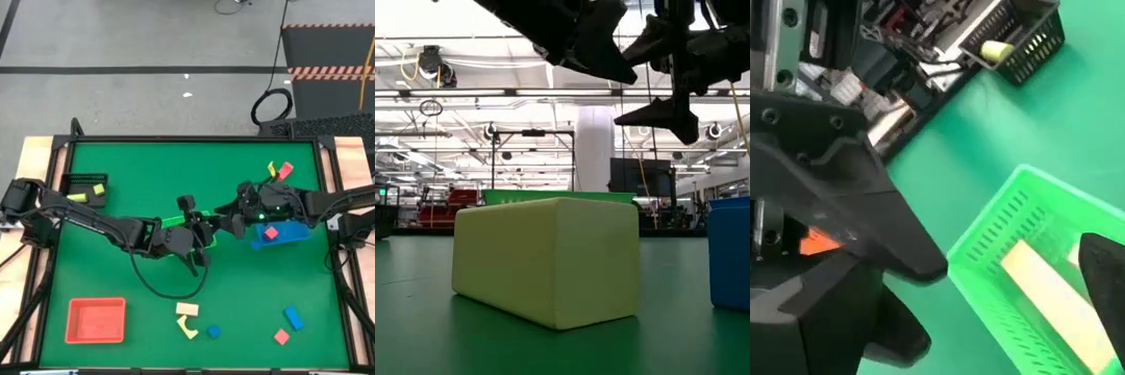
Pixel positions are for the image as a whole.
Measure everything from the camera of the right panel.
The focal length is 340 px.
The approach-axis offset between the TCP and the green tray at pixel 1071,281 is 5 inches.
Measured in the wrist cam image, the green tray at pixel 1071,281's vertical distance from the end effector's aim line is 4 inches down.
To line up with the green tray at pixel 1071,281, the gripper must shift right.
